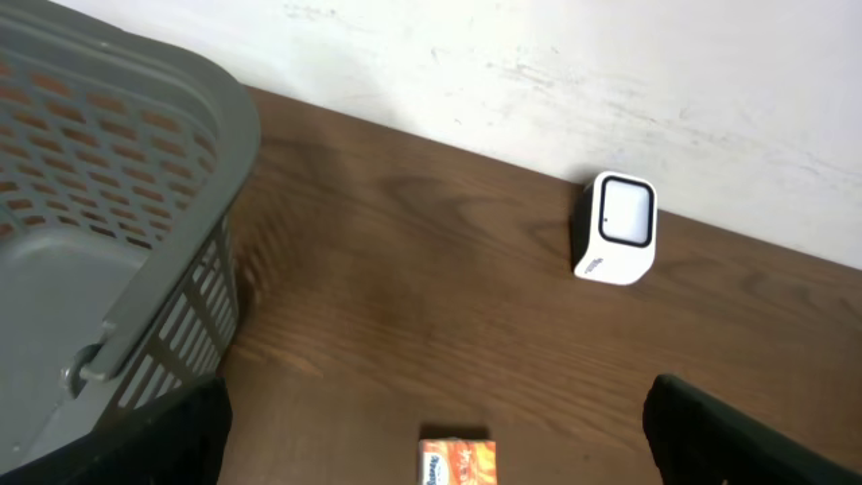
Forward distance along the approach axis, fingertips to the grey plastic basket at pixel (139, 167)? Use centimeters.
26.4 cm

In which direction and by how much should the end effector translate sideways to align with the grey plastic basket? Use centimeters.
23.4 cm left

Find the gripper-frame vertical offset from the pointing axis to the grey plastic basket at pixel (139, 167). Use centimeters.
2.6 cm down

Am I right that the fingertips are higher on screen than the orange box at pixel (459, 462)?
yes

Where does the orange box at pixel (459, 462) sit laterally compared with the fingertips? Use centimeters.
2.4 cm right

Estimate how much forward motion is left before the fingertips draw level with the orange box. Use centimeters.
20.3 cm

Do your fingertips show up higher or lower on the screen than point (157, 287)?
lower

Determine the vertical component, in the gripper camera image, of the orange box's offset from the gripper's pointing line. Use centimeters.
28.9 cm down

